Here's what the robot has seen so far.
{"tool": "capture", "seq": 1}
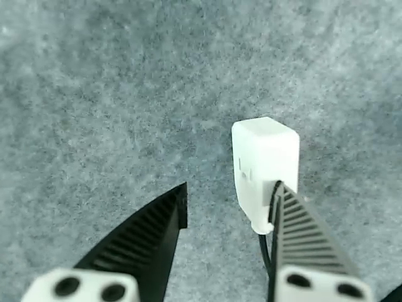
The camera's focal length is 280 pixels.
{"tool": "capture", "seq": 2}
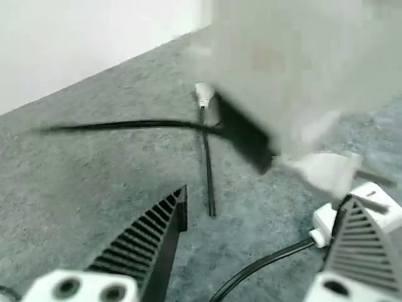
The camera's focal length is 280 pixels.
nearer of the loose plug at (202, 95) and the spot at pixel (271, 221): The spot at pixel (271, 221)
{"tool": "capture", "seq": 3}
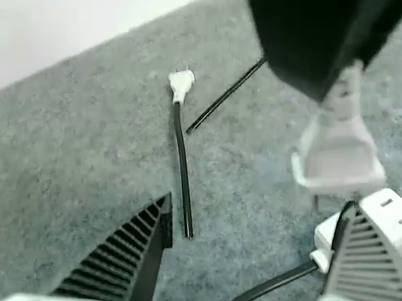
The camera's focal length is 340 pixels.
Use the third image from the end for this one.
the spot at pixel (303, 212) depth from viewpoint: 10.2cm
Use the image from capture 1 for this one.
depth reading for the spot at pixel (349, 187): 15.1cm
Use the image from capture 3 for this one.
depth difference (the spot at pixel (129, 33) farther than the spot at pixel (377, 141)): 19.2cm
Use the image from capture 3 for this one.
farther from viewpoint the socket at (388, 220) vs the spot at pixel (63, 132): The spot at pixel (63, 132)
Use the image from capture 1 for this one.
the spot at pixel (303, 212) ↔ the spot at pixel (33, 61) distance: 13.2cm
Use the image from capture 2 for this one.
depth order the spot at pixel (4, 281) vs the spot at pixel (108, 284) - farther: The spot at pixel (4, 281)
